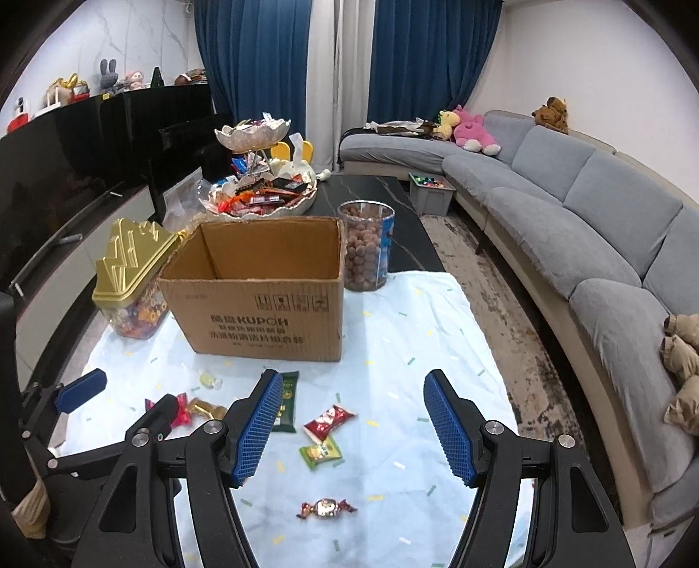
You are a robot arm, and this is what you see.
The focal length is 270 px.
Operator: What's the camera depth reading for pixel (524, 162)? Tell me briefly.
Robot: 145.2 cm or so.
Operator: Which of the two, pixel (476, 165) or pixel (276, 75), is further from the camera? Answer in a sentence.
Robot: It's pixel (276, 75).
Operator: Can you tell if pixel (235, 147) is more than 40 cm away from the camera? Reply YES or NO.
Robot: YES
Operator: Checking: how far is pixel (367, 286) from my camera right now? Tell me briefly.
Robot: Close to 47.8 cm.
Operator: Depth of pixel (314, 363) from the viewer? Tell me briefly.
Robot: Somewhere near 36.8 cm.
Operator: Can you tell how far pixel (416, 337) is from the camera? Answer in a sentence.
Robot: The camera is 40.9 cm from pixel (416, 337).
